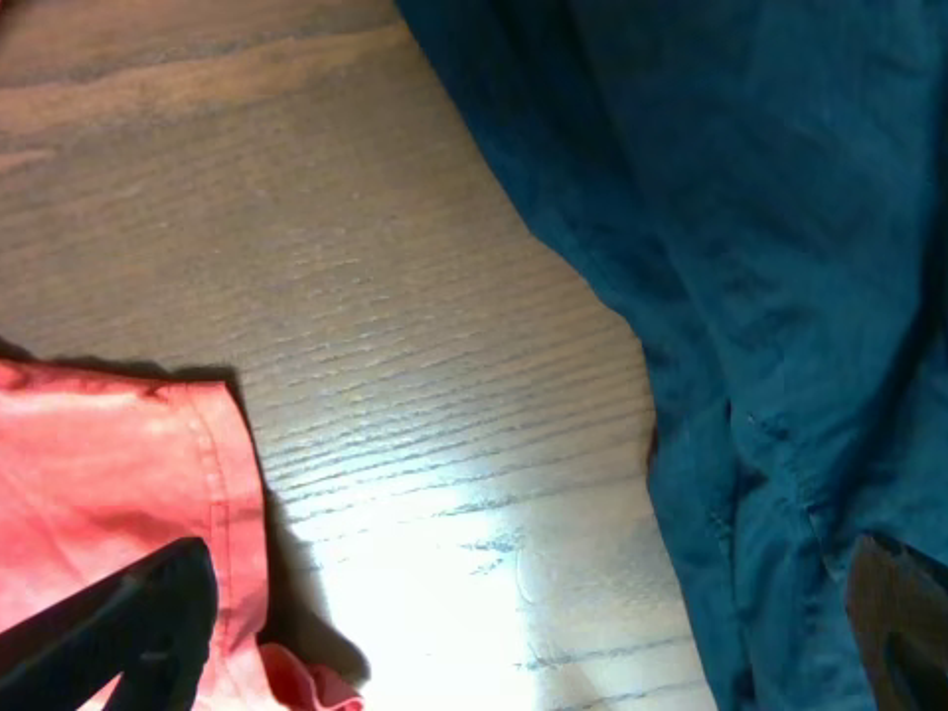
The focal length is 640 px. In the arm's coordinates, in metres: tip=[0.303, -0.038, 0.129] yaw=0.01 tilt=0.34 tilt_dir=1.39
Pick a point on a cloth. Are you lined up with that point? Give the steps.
Cloth: pixel (836, 180)
Going straight down, the gripper lands at: (500, 409)
Offset right in the image ≈ 0.110 m
Offset up in the image ≈ 0.081 m
Image right, in the arm's axes = (cos(yaw), sin(yaw)) = (cos(0.01), sin(0.01)) = (1.000, 0.010)
Image up, in the arm's axes = (-sin(yaw), cos(yaw)) = (-0.010, 1.000)
Move = offset right · image right + offset up · image up = 0.110 · (1.000, 0.010) + 0.081 · (-0.010, 1.000) = (0.109, 0.082) m
Goal = tip + move = (0.303, -0.038) + (0.109, 0.082) = (0.412, 0.044) m
Length of the move = √(0.109² + 0.082²) = 0.136 m
Lined up (within 0.02 m)? 0.136 ≥ 0.02, so no
